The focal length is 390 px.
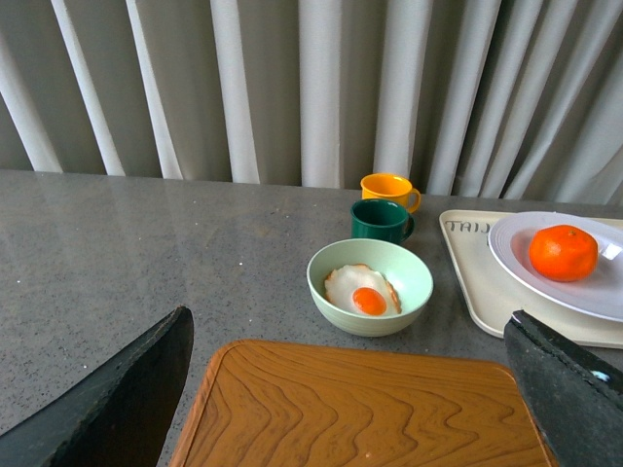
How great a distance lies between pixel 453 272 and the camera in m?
0.494

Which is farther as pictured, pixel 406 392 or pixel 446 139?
pixel 446 139

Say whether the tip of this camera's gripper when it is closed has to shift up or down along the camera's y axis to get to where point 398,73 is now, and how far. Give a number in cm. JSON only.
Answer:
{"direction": "up", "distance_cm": 26.9}

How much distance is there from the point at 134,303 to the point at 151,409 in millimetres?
404

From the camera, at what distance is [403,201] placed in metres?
0.568

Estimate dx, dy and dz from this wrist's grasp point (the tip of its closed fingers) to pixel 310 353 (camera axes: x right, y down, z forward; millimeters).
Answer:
(-10, 87, 266)

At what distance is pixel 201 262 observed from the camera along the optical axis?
51.1cm

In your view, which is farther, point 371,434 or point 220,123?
point 220,123

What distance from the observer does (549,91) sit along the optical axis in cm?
58.4

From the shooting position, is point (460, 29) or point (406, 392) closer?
point (406, 392)

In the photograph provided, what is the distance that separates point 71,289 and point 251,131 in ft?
1.158

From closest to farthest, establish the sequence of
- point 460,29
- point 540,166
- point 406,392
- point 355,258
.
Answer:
1. point 406,392
2. point 355,258
3. point 460,29
4. point 540,166

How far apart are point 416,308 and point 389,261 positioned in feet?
0.345

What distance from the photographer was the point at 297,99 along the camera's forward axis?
2.148ft

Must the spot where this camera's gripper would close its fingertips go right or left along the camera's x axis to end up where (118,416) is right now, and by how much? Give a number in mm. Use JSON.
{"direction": "left", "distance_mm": 43}

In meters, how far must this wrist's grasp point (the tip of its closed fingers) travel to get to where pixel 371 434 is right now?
0.241

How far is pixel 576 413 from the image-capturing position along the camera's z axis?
0.076m

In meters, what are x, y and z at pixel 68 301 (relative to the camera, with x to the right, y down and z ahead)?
(-0.280, 0.072, 0.445)

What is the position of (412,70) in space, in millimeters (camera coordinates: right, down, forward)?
(148, -247, 566)

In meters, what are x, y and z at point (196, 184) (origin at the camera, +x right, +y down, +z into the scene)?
(-0.209, -0.100, 0.708)

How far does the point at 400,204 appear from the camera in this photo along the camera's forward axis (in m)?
0.516

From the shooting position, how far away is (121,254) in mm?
525

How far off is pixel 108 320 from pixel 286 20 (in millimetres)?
482

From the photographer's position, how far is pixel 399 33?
21.55 inches

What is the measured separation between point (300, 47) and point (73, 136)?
470 millimetres

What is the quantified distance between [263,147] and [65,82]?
36.2 centimetres

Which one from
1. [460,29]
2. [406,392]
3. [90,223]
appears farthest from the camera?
[90,223]
